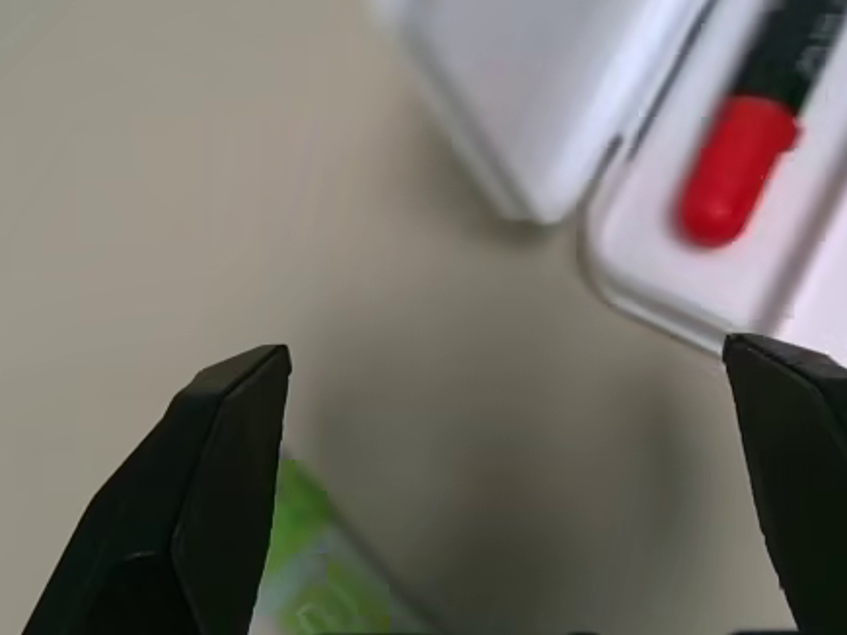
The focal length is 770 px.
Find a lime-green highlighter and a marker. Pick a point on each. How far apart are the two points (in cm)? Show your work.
Lime-green highlighter: at (324, 589), depth ≈ 17.0 cm
Marker: at (756, 129), depth ≈ 17.6 cm
Offset in the image plane ≈ 14.3 cm
Depth offset = 17.6 - 17.0 = 0.6 cm
Total distance = sqrt(offset in the image plane^2 + depth offset^2) = sqrt(14.3^2 + 0.6^2) = 14.3 cm
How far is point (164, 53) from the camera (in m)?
0.212
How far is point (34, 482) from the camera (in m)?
0.193
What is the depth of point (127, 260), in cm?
20.1
